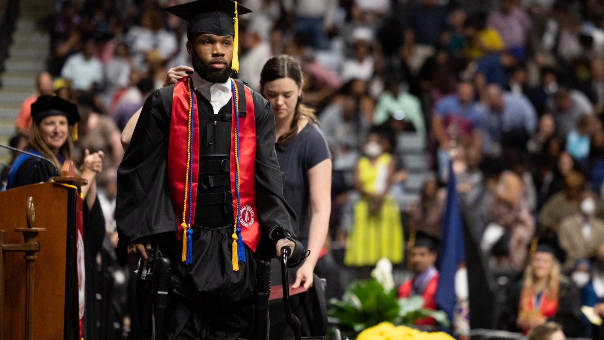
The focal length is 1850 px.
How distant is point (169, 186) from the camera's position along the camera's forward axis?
27.9 feet

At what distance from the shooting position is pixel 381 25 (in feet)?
106

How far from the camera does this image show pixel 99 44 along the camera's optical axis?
28.8 meters

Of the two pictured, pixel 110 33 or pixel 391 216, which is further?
pixel 110 33

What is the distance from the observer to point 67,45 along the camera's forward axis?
1123 inches

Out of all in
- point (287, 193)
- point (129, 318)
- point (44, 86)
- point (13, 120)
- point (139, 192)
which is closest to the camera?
point (139, 192)

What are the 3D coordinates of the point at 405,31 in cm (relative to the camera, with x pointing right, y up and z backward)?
(175, 234, -3130)

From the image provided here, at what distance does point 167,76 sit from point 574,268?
12.9 m

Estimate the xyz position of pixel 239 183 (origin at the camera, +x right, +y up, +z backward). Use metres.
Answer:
(-0.29, -0.06, -8.53)

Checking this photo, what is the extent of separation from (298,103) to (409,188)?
16687 mm

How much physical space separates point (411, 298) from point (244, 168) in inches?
277

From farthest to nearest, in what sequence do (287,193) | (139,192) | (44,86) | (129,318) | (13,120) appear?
(13,120), (44,86), (129,318), (287,193), (139,192)

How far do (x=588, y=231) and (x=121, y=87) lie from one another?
7.67 metres

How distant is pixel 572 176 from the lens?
966 inches

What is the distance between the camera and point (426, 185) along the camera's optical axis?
24250mm

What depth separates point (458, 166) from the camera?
24875 millimetres

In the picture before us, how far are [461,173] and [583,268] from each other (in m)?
4.15

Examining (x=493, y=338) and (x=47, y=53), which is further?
(x=47, y=53)

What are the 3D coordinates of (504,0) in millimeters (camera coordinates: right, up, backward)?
(3513, 2935, -32062)

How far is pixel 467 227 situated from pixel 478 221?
185 inches

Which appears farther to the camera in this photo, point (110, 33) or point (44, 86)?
point (110, 33)

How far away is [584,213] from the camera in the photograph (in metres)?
24.1

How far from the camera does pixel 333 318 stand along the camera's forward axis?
14.4 metres
